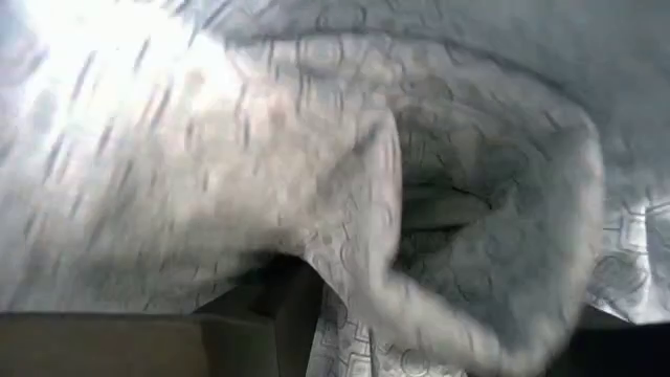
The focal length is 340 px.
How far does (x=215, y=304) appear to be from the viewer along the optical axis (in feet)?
0.21

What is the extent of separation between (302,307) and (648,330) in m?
0.06

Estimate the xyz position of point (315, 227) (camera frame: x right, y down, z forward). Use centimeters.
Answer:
(-0.5, 0.8, 7.5)

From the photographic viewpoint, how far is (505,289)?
6.7 cm

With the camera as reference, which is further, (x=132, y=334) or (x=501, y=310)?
(x=501, y=310)

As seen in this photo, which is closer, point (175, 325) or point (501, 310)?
point (175, 325)

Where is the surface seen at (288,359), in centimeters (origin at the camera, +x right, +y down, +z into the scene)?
(-1.0, 3.4, 6.9)

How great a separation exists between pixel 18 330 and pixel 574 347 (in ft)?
0.23

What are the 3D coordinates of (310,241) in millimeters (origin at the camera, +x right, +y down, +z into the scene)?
(-6, 11, 75)

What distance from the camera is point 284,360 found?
68 mm

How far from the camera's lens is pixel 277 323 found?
2.41 inches

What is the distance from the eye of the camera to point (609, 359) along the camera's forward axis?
0.139 ft

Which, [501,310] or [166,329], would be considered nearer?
[166,329]

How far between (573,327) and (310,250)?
0.05 m

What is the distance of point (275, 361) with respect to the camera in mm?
63

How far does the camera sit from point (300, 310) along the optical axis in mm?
76

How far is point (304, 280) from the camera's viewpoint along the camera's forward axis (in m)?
0.08

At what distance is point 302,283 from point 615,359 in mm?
55

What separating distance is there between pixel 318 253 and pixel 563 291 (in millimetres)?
48

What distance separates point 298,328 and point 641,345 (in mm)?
59

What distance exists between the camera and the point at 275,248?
0.263ft
